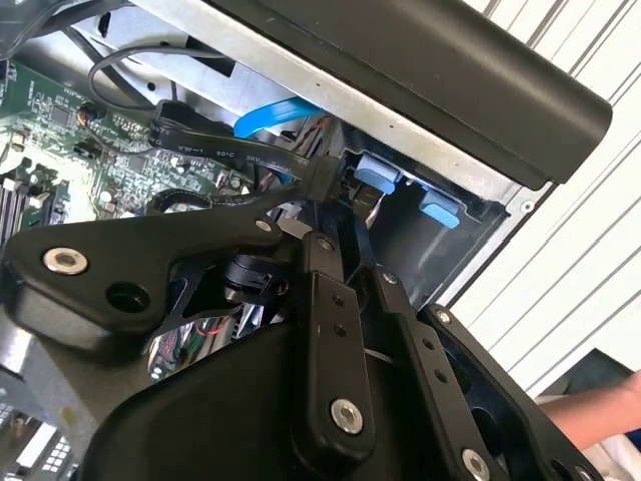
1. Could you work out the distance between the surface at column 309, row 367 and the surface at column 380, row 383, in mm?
Around 23 mm.
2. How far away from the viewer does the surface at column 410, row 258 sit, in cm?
I'd estimate 22.0 cm.
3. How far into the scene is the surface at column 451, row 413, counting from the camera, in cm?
I'd estimate 7.6 cm.
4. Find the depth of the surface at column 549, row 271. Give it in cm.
Approximately 35.9 cm.
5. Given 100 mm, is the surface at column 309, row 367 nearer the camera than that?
Yes
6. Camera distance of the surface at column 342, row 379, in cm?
Its depth is about 7.2 cm.
